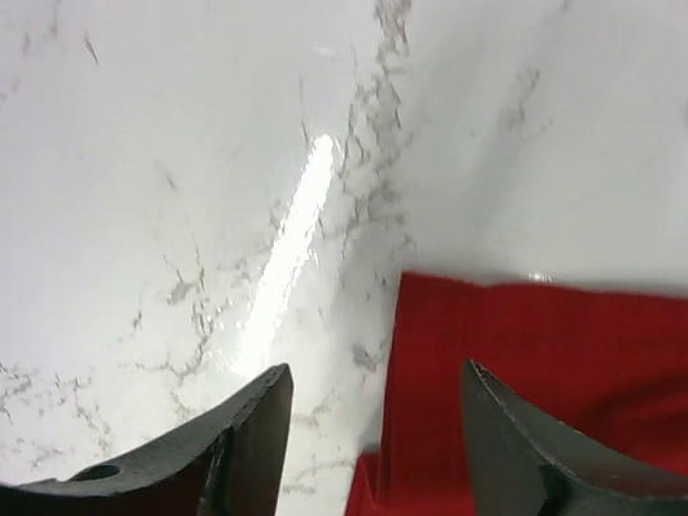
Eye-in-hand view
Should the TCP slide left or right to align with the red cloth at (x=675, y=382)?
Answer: Right!
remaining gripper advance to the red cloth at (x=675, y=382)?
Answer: 1.5 centimeters more.
